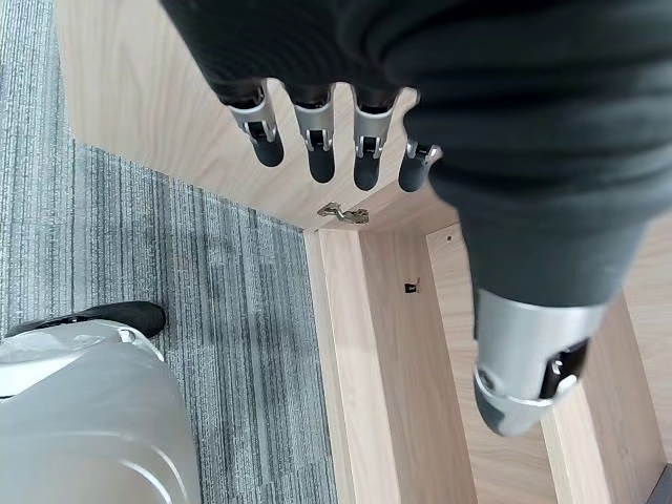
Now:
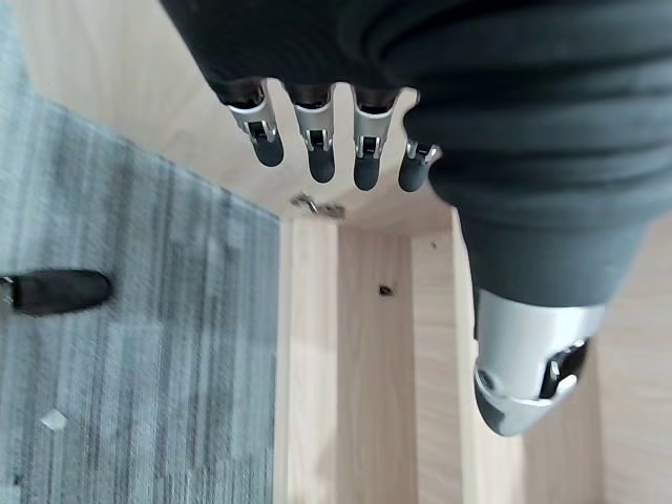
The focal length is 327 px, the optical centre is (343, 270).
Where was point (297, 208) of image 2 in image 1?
[324, 218]
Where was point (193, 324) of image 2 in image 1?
[242, 343]
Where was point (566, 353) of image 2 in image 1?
on the gripper
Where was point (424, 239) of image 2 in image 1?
[439, 234]
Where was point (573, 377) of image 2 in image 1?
on the gripper
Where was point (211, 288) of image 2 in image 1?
[252, 305]
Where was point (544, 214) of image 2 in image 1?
on the gripper
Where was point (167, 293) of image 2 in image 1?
[214, 315]
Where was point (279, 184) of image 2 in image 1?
[307, 197]
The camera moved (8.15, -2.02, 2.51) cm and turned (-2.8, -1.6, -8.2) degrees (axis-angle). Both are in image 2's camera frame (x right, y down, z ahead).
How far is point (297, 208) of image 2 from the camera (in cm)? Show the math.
Same point in image 1: (324, 218)
Lens distortion: small
Corrected for the turn = (324, 218) rotated by (2.8, 1.6, 8.2) degrees = (342, 200)
Disparity in x = 342 - 297 = 45 px
Pixels from centre = 342 - 343 = -1 px
Depth = (focal length * move right - pixels from centre * move ahead) / disparity = (327 * 8.15 - (-1) * 2.51) / 45 = (2665.05 - (-2.51)) / 45 = 2667.56 / 45 = 59.3 cm
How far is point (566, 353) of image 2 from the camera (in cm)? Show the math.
Same point in image 1: it moves with the camera, so can't triangulate
Estimated depth: about 6.8 cm
